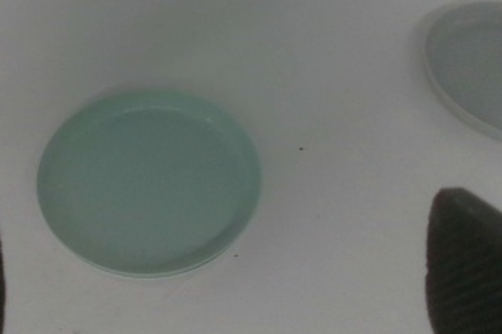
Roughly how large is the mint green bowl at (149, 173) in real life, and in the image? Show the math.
True span ~ 18.5 cm
Opposite edges: (37, 183), (260, 183)
Span in the image = 260 - 37 = 223 px
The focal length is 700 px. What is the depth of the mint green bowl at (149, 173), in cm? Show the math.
Depth = focal length * true span / span in the image = 700 * 18.5 / 223 = 58.1 cm
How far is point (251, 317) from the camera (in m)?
0.519
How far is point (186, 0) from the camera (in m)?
0.751
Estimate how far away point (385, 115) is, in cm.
65.2
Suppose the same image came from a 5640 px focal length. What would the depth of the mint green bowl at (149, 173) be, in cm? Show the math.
Depth = focal length * true span / span in the image = 5640 * 18.5 / 223 = 467.9 cm
